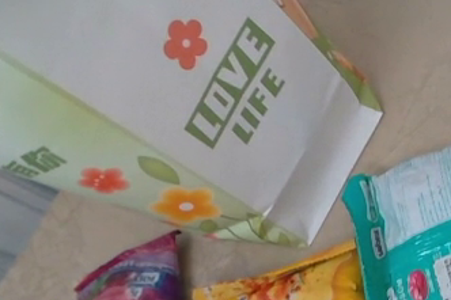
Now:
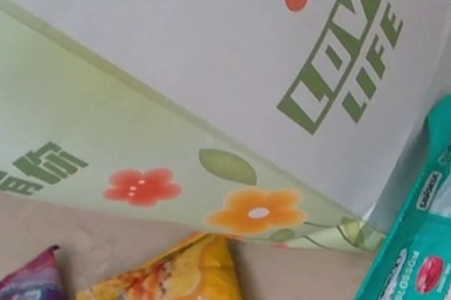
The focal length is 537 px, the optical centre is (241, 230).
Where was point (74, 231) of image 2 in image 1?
hidden
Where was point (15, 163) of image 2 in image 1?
moved
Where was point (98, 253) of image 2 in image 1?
[220, 246]
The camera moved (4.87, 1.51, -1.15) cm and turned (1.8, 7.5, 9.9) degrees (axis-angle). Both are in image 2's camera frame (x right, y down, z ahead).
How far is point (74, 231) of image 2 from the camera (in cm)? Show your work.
Same point in image 1: hidden, so can't triangulate
Depth by eye: about 47.0 cm
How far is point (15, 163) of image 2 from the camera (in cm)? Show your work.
Same point in image 1: it moved, so can't triangulate
Depth by eye: about 17.5 cm
